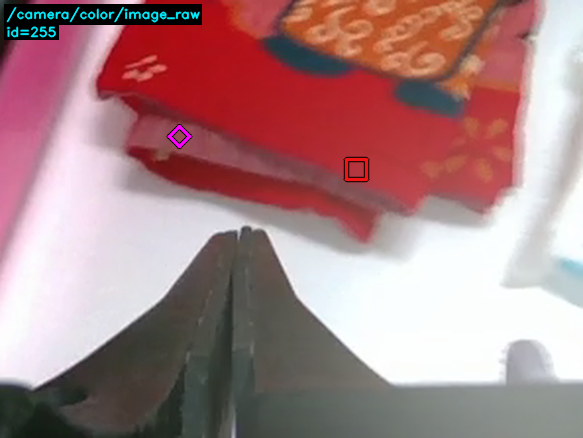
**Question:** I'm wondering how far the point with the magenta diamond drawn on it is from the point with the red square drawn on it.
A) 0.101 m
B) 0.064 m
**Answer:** A

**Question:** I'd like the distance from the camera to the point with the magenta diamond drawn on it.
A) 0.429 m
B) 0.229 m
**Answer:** A

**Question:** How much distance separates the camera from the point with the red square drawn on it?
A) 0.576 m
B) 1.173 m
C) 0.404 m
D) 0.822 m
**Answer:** C

